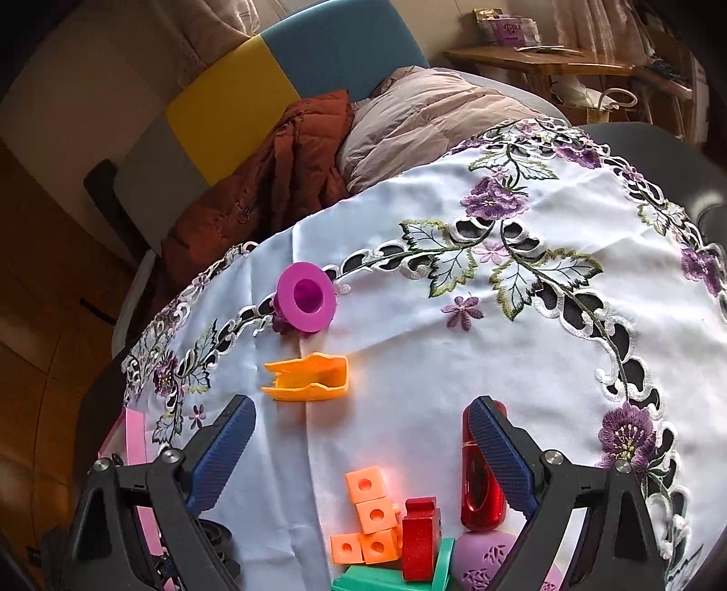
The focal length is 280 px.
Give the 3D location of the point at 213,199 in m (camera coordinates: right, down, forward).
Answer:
(-0.399, -0.319, 0.629)

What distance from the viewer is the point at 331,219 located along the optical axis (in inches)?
12.11

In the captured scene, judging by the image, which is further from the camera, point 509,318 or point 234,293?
point 234,293

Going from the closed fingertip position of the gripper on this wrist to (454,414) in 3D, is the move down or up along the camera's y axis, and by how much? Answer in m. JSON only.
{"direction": "down", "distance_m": 0.023}

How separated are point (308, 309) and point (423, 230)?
12.4cm

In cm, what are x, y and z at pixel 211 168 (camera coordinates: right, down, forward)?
(-45.9, -45.6, 67.2)

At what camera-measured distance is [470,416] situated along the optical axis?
0.360 ft

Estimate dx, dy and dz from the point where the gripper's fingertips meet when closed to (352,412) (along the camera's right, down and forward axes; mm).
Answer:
(-7, 29, 57)

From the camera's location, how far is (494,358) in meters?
0.164

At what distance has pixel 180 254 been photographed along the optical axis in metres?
0.578

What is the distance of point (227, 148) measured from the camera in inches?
25.19

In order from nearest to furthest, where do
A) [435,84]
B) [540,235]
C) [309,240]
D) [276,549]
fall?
[276,549]
[540,235]
[309,240]
[435,84]

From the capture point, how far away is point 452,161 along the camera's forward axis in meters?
0.274

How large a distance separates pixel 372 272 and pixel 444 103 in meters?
0.347

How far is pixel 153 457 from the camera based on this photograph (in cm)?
24.2

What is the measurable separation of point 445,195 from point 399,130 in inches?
8.71

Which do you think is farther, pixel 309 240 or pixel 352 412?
pixel 309 240

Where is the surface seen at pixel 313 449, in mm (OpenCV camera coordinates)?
(-34, 94, 181)

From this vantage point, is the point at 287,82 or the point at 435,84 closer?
the point at 435,84

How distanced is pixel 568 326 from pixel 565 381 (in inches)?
1.50

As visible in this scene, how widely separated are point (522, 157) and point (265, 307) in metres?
0.329

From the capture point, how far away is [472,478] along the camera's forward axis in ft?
0.388

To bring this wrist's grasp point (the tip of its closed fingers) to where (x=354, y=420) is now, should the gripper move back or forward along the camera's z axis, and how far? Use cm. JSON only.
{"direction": "forward", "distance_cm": 5.3}

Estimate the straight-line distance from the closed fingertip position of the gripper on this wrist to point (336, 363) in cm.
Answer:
6.6

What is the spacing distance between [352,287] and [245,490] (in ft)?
0.645

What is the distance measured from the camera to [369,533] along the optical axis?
0.120 meters

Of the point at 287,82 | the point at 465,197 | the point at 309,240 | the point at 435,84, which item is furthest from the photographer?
the point at 287,82
